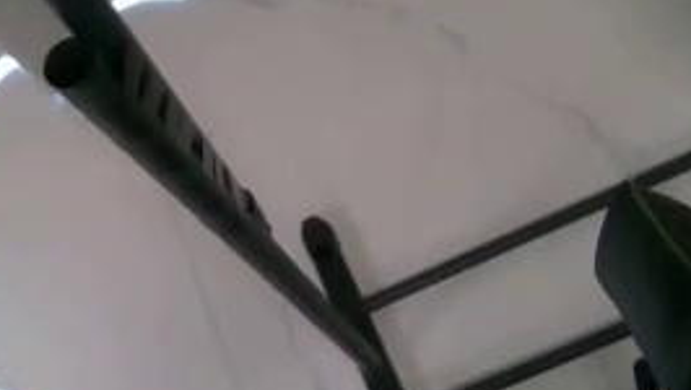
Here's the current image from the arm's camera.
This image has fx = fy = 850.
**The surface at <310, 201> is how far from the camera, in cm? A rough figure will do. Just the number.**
111

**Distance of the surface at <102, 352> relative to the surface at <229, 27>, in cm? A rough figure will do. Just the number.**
50

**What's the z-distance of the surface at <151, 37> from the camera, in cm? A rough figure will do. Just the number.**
123

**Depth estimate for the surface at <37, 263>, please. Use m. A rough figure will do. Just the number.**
1.14

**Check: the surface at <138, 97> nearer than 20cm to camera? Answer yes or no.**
No

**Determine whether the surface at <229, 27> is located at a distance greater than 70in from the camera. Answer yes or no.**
No

